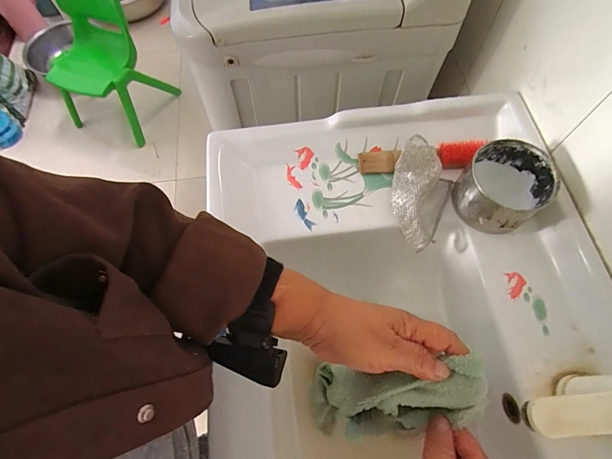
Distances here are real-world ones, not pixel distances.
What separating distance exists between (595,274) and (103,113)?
192.1 centimetres

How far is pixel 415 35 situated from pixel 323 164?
0.766 feet

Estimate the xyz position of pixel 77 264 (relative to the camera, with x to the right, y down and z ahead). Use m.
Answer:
(-0.138, 0.021, 0.210)

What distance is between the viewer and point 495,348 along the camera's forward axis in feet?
1.412

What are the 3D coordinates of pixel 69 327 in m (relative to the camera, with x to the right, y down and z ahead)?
(-0.120, 0.050, 0.176)

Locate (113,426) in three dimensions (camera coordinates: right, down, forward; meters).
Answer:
(-0.106, 0.108, 0.191)

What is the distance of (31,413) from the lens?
160 millimetres

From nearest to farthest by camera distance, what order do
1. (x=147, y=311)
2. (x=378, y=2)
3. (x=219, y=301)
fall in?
(x=147, y=311), (x=219, y=301), (x=378, y=2)

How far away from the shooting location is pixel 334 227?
0.478 metres

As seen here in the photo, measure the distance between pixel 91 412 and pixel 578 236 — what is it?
510mm

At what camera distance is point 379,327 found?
0.274 metres

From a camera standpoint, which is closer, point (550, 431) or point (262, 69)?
point (550, 431)

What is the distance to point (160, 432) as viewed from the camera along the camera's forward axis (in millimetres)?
214

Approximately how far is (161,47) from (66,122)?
59.4 cm

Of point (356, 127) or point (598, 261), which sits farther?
point (356, 127)

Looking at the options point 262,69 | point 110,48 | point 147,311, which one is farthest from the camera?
point 110,48

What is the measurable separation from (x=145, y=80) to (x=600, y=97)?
157.7cm

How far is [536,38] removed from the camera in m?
0.477

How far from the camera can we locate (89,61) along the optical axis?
1.415 metres

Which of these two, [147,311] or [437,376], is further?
[437,376]

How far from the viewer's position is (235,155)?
0.529 metres

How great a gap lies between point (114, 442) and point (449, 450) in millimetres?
240

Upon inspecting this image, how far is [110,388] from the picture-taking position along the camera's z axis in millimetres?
191
